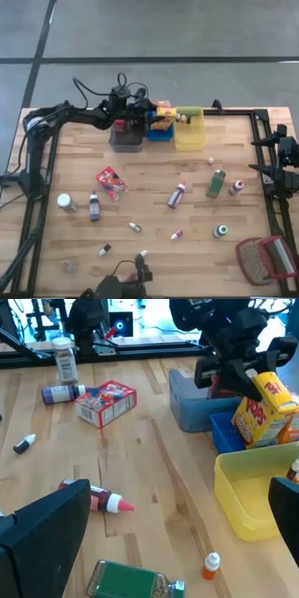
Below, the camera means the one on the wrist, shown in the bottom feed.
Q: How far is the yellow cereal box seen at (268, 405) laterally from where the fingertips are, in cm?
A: 15.6cm to the right
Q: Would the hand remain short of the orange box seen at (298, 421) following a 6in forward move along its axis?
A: yes
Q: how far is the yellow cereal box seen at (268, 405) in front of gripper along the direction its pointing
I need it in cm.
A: 31.6cm
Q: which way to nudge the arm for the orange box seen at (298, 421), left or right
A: right
